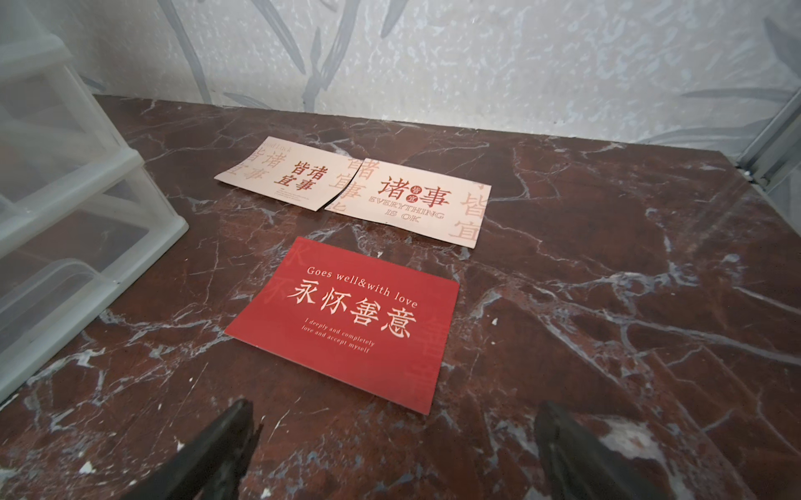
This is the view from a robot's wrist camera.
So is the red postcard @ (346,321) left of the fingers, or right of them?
Left.
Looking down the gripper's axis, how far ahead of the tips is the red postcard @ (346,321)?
9.6 cm.
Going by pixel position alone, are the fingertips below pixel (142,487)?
No.
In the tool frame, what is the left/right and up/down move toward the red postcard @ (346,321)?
3.3 cm left, then 4.3 cm down.
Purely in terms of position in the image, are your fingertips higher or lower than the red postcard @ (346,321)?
Lower.
